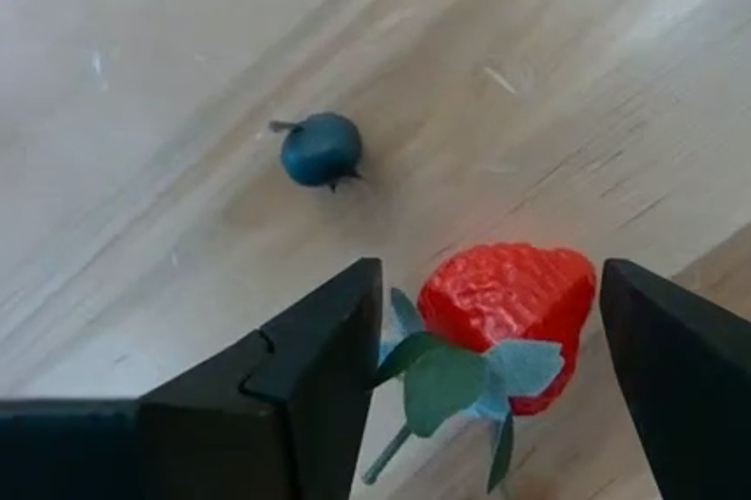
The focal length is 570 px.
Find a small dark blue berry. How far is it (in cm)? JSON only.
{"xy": [320, 151], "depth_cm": 10.2}
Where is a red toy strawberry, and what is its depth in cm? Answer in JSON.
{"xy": [485, 357], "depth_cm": 10.2}
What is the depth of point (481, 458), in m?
0.130
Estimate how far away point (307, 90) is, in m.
0.112
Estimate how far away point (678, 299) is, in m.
0.087
